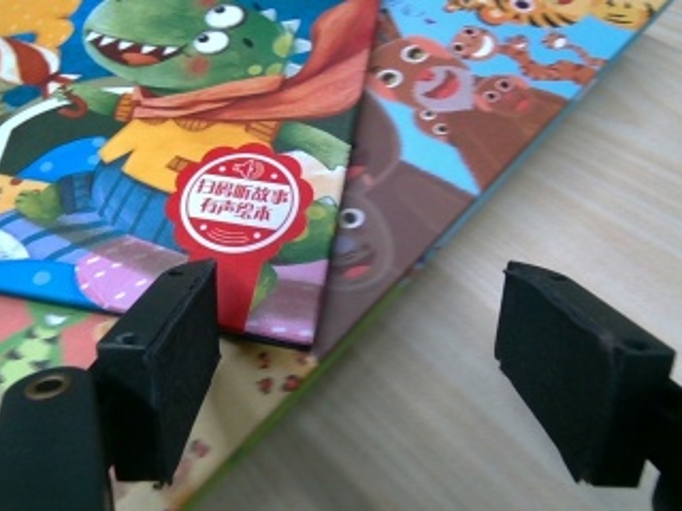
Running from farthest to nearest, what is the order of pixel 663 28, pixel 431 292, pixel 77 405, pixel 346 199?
1. pixel 663 28
2. pixel 431 292
3. pixel 346 199
4. pixel 77 405

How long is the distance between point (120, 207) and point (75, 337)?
31 mm

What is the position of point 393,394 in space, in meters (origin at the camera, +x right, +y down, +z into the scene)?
(0.015, 0.040, 0.134)

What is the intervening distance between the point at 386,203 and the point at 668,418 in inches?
3.11

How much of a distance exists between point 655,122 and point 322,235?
0.516ft

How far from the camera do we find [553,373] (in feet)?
0.263

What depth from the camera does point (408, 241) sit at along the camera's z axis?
0.122m

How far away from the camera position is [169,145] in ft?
0.380

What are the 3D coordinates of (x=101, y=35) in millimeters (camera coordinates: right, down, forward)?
(-80, -74, 150)

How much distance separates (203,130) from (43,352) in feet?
0.213

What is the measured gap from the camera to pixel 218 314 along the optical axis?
0.092 metres

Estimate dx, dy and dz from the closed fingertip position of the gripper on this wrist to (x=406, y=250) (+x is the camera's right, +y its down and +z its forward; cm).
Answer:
(1.5, -0.8, 0.8)

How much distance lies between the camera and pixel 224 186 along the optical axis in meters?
0.108

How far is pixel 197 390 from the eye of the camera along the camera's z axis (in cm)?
7.6

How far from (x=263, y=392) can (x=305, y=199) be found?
0.044 metres

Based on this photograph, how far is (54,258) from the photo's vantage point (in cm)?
9.5

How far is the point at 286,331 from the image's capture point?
9.6 cm

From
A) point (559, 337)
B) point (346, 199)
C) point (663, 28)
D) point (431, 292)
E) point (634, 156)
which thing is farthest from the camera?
point (663, 28)

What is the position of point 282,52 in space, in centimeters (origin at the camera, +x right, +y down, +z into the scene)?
(-1.9, -6.4, 14.4)

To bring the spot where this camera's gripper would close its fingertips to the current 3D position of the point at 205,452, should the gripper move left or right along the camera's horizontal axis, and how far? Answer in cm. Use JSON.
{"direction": "left", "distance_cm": 2.8}

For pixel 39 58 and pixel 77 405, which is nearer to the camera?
pixel 77 405

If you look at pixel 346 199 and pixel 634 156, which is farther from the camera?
pixel 634 156

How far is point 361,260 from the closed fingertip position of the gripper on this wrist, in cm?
0.9

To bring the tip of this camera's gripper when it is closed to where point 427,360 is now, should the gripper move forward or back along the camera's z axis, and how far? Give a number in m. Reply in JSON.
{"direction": "forward", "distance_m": 0.026}

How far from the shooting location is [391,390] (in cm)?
13.4

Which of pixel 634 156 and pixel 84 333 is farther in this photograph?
pixel 634 156
